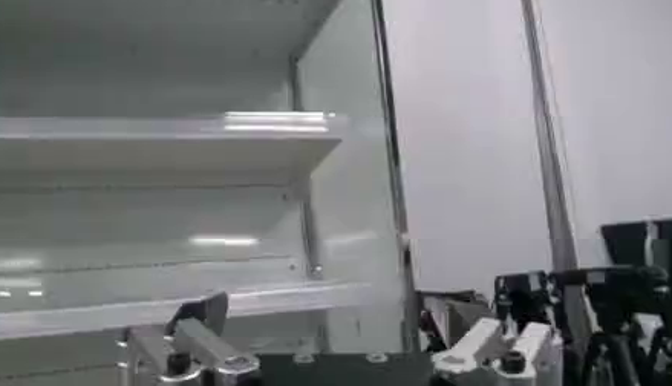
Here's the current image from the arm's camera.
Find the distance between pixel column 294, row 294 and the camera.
Around 94 cm
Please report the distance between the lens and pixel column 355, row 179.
Around 109 cm
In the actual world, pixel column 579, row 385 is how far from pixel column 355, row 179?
Around 94 cm
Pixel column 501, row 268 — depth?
Around 184 cm
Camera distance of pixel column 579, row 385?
Around 148 cm
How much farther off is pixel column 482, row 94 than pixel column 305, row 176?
Around 57 cm
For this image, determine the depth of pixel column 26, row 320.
Around 79 cm
